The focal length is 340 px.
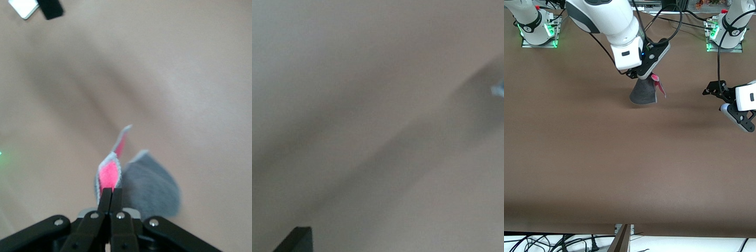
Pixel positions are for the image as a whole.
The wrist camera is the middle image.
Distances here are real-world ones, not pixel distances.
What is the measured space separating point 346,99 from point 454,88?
0.564ft

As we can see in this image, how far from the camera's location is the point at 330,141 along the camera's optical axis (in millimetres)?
453

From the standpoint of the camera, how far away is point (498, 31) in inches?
20.35

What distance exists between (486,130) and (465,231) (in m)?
0.18

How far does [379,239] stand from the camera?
51.0 cm

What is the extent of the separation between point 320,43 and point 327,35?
0.045 feet

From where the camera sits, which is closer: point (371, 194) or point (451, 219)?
point (371, 194)

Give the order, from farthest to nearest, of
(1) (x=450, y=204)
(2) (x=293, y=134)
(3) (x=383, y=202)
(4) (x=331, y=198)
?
(1) (x=450, y=204), (3) (x=383, y=202), (4) (x=331, y=198), (2) (x=293, y=134)

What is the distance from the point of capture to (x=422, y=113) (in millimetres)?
495

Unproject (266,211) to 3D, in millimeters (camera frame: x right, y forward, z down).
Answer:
(-133, 441, 103)

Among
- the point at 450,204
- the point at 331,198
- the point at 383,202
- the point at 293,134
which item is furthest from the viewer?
the point at 450,204

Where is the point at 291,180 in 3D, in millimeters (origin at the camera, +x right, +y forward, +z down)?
(-105, 444, 67)

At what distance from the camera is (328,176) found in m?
0.46

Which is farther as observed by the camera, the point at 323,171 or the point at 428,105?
the point at 428,105

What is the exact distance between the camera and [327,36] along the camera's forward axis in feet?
1.39

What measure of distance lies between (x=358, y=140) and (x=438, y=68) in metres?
0.16

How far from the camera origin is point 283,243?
161mm

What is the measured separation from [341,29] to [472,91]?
8.91 inches

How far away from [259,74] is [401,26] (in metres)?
0.19

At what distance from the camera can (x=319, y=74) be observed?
0.43 meters

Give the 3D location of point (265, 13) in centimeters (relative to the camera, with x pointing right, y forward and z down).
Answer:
(-12.5, 39.5, -12.7)

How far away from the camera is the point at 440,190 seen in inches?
21.05

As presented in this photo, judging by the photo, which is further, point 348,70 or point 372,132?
point 372,132
